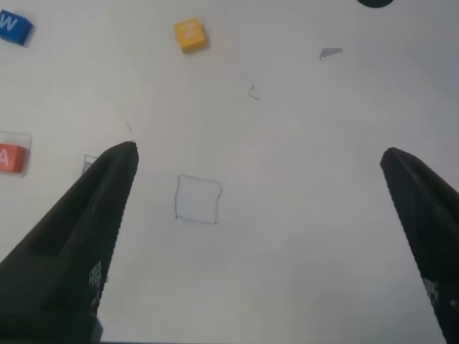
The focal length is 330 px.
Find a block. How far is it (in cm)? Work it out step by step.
Position in the image: (12, 28)
Endpoints: (6, 40), (18, 15)
Size in the image = sqrt((18 - 6)^2 + (40 - 15)^2) = 28 px
Actual size ≈ 3.2 cm
Distance from the camera = focal length * actual size / size in the image = 330 * 3.2 / 28 = 37.7 cm
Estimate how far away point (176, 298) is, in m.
0.365
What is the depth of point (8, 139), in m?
0.379
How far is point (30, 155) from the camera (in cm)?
37.8
